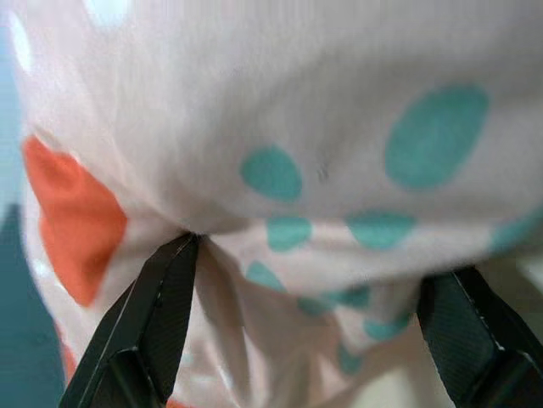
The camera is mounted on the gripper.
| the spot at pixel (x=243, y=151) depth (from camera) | 6.3 centimetres. |
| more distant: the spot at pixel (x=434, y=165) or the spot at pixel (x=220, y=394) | The spot at pixel (x=220, y=394). |
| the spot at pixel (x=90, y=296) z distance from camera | 10.5 centimetres. |
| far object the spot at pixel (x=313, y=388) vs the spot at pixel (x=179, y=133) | The spot at pixel (x=313, y=388). |
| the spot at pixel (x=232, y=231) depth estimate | 9.3 centimetres. |
